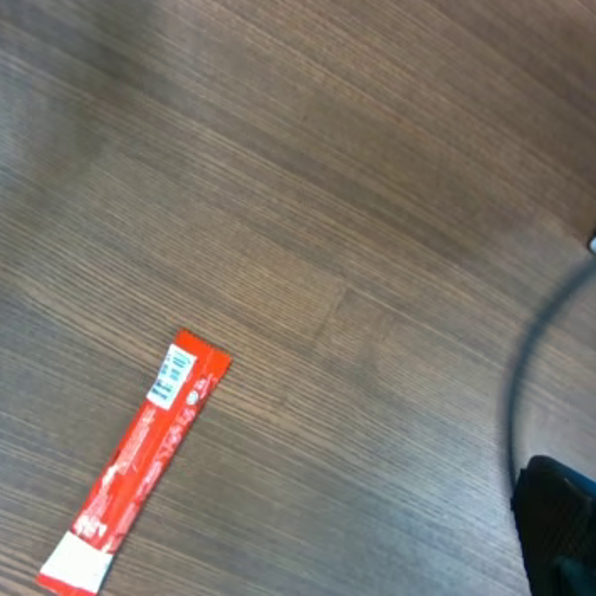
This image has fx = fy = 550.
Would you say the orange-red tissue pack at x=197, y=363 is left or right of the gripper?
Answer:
left
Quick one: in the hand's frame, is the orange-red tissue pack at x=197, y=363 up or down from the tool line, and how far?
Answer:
down 100 mm
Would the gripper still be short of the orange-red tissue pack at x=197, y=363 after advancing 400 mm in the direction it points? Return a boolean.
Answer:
false
